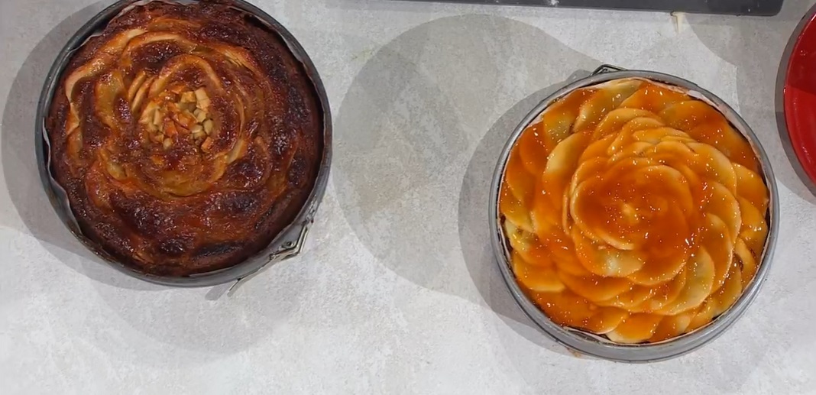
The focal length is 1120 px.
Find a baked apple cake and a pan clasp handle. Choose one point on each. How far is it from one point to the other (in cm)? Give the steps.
Baked apple cake: at (634, 211), depth ≈ 90.6 cm
Pan clasp handle: at (279, 254), depth ≈ 94.0 cm
Gap across the image ≈ 29.4 cm
Depth gap = 94.0 - 90.6 = 3.4 cm
Distance = sqrt(gap across the image^2 + depth gap^2) = sqrt(29.4^2 + 3.4^2) = 29.6 cm
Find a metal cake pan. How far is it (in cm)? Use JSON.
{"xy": [597, 341], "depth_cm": 93.3}
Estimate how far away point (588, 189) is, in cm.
90.4
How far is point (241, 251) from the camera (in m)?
0.91
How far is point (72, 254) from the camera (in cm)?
103.2
